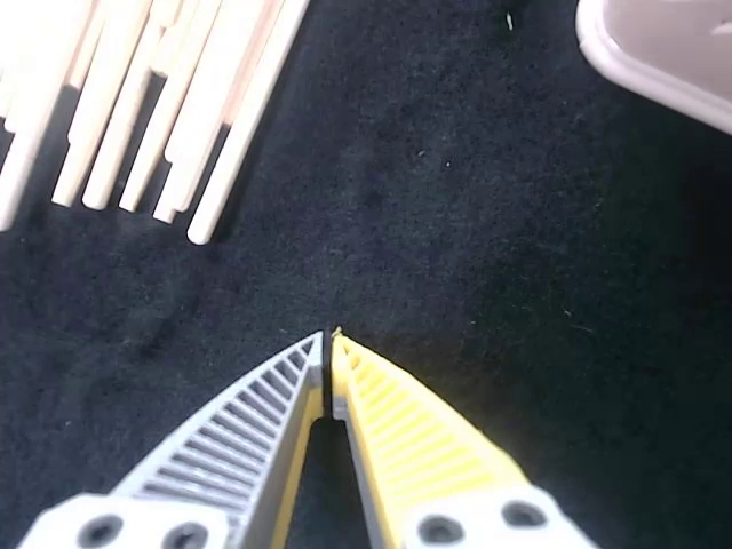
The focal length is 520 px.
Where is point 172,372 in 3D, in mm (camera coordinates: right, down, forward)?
(-54, 31, 155)

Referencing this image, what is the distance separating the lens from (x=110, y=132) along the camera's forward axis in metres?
0.164

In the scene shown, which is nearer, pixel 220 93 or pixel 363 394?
pixel 363 394

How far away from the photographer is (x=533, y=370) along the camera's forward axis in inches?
5.35

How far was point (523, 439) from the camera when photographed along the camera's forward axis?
13.6cm

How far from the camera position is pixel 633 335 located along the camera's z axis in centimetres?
13.8

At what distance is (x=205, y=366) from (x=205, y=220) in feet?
0.145

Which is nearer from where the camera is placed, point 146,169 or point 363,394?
point 363,394

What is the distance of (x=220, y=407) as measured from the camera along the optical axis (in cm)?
10.2

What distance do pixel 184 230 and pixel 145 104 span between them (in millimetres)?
41

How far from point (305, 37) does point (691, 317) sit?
135 mm

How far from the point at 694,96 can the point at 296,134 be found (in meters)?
0.110

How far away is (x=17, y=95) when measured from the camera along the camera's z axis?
0.165 meters

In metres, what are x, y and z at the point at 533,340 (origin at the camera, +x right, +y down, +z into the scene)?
(0.047, 0.019, 0.137)

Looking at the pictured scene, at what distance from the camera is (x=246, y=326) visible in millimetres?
156

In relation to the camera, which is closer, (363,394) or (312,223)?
(363,394)

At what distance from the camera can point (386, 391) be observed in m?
0.109

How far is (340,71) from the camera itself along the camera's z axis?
15.7cm

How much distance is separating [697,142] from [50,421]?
20.3 cm

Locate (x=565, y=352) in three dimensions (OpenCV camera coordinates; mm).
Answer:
(55, 22, 135)

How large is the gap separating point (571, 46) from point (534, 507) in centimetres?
12.3
